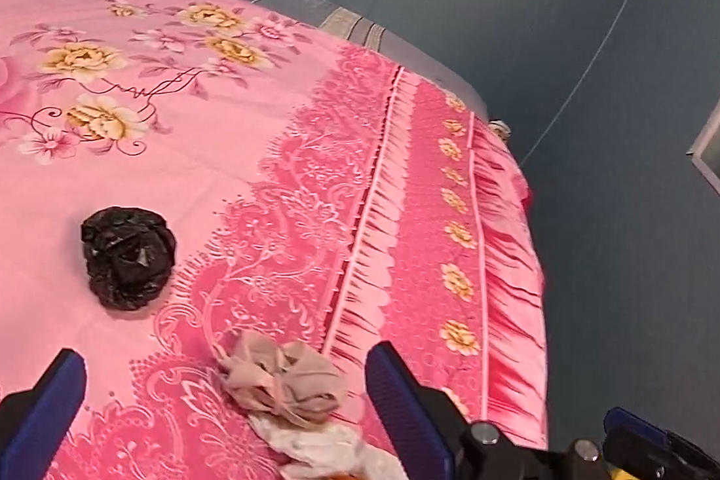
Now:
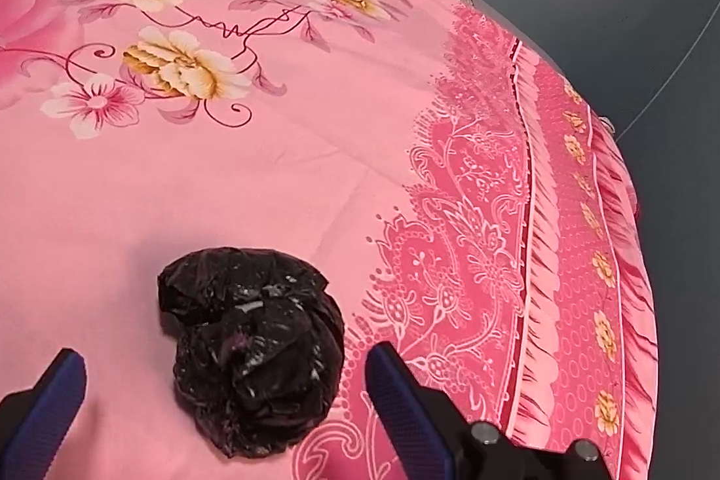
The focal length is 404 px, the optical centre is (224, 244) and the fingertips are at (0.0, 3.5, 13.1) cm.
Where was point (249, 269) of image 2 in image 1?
[121, 212]
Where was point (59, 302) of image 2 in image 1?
[31, 243]
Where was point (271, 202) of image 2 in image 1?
[152, 194]
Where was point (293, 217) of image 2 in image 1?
[166, 202]
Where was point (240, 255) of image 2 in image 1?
[119, 208]
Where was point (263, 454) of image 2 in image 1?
[131, 308]
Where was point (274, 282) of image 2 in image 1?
[134, 217]
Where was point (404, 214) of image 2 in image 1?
[245, 198]
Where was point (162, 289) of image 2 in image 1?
[82, 229]
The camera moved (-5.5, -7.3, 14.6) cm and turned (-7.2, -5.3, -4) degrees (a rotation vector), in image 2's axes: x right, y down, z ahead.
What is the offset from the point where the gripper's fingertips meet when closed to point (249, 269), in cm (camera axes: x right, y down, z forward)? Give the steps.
Match in image 1: (121, 212)
Lens distortion: small
Corrected for the turn = (121, 212) rotated by (7.2, 5.3, 4) degrees = (163, 155)
Parallax in y = 155 − 269 = -114 px
Pixels from centre = 155 − 244 = -89 px
Depth = (focal length × move down − pixels from centre × move ahead) / parallax = (404 × (-7.3) − (-89) × 14.6) / (-114) = (-2949.2 − (-1299.4)) / (-114) = -1649.8 / (-114) = 14.5 cm
Right of the camera = (x − centre x) × depth / focal length = (249 − 224) × 14.5 / 404 = 0.9 cm
Down from the camera = (y − centre y) × depth / focal length = (269 − 244) × 14.5 / 404 = 0.9 cm
From the fingertips = (right, down, depth) − fingertips = (0.9, 0.9, 14.5) − (0.0, 3.5, 13.1) = (0.9, -2.6, 1.4) cm
Between the fingers? no
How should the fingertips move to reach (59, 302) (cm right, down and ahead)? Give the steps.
Match in image 1: (31, 243)
Lens distortion: noticeable, but triangulation still works here
Corrected for the turn = (31, 243) rotated by (7.2, 5.3, 4) degrees = (76, 181)
Parallax in y = 181 − 302 = -121 px
Pixels from centre = 181 − 244 = -63 px
Depth = (focal length × move down − pixels from centre × move ahead) / parallax = (404 × (-7.3) − (-63) × 14.6) / (-121) = (-2949.2 − (-919.8)) / (-121) = -2029.4 / (-121) = 16.8 cm
Right of the camera ≈ -7.3 cm
Down from the camera ≈ 2.6 cm
From the fingertips = (right, down, depth) − fingertips = (-7.3, 2.6, 16.8) − (0.0, 3.5, 13.1) = (-7.3, -0.9, 3.7) cm
Between the fingers? no
